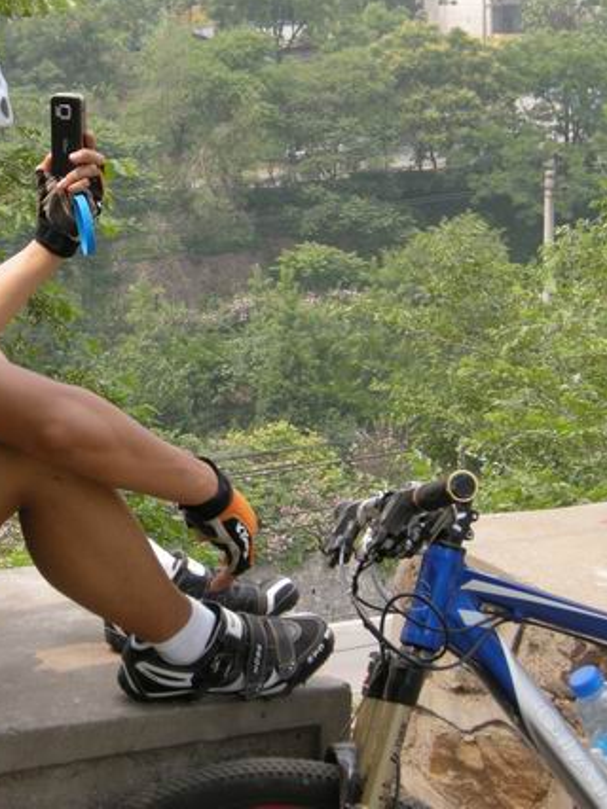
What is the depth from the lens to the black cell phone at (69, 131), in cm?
271.0
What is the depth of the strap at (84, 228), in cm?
270.0
